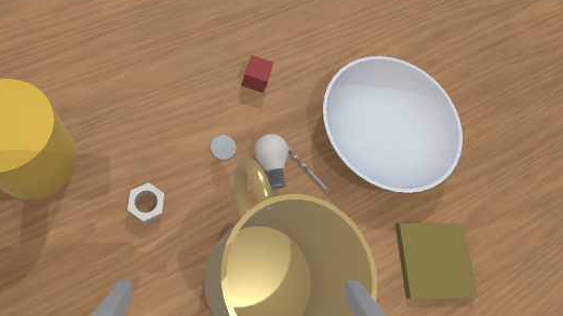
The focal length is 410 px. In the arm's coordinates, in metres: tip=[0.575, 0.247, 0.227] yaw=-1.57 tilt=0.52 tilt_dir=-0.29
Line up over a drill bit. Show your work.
Drill bit: pixel (308, 170)
Where the gripper would land: (196, 291)
Error right in the image ≈ 0.092 m
Error up in the image ≈ 0.095 m
Image right, in the arm's axes = (cos(yaw), sin(yaw)) = (cos(-1.57), sin(-1.57)) = (0.001, -1.000)
Image up, in the arm's axes = (-sin(yaw), cos(yaw)) = (1.000, 0.001)
Move = error right × image right + error up × image up = 0.092 × (0.001, -1.000) + 0.095 × (1.000, 0.001) = (0.095, -0.092) m
Goal = tip + move = (0.575, 0.247) + (0.095, -0.092) = (0.670, 0.155) m
Distance to move = √(0.095² + (-0.092)²) = 0.132 m
Lined up already (within 0.02 m)? 0.132 ≥ 0.02, so no
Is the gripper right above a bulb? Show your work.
Bulb: pixel (272, 158)
Where the gripper would land: (196, 291)
Error right in the image ≈ 0.056 m
Error up in the image ≈ 0.099 m
Image right, in the arm's axes = (cos(yaw), sin(yaw)) = (cos(-1.57), sin(-1.57)) = (0.001, -1.000)
Image up, in the arm's axes = (-sin(yaw), cos(yaw)) = (1.000, 0.001)
Move = error right × image right + error up × image up = 0.056 × (0.001, -1.000) + 0.099 × (1.000, 0.001) = (0.099, -0.056) m
Goal = tip + move = (0.575, 0.247) + (0.099, -0.056) = (0.674, 0.191) m
Distance to move = √(0.099² + (-0.056)²) = 0.114 m
Lined up (within 0.02 m)? 0.114 ≥ 0.02, so no
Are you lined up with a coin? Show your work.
Coin: pixel (223, 147)
Where the gripper would land: (196, 291)
Error right in the image ≈ 0.018 m
Error up in the image ≈ 0.113 m
Image right, in the arm's axes = (cos(yaw), sin(yaw)) = (cos(-1.57), sin(-1.57)) = (0.001, -1.000)
Image up, in the arm's axes = (-sin(yaw), cos(yaw)) = (1.000, 0.001)
Move = error right × image right + error up × image up = 0.018 × (0.001, -1.000) + 0.113 × (1.000, 0.001) = (0.113, -0.018) m
Goal = tip + move = (0.575, 0.247) + (0.113, -0.018) = (0.688, 0.229) m
Distance to move = √(0.113² + (-0.018)²) = 0.114 m
Lined up (within 0.02 m)? 0.114 ≥ 0.02, so no
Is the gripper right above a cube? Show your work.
Cube: pixel (257, 73)
Where the gripper would land: (196, 291)
Error right in the image ≈ 0.046 m
Error up in the image ≈ 0.176 m
Image right, in the arm's axes = (cos(yaw), sin(yaw)) = (cos(-1.57), sin(-1.57)) = (0.001, -1.000)
Image up, in the arm's axes = (-sin(yaw), cos(yaw)) = (1.000, 0.001)
Move = error right × image right + error up × image up = 0.046 × (0.001, -1.000) + 0.176 × (1.000, 0.001) = (0.176, -0.046) m
Goal = tip + move = (0.575, 0.247) + (0.176, -0.046) = (0.751, 0.201) m
Distance to move = √(0.176² + (-0.046)²) = 0.182 m
Lined up (within 0.02 m)? 0.182 ≥ 0.02, so no
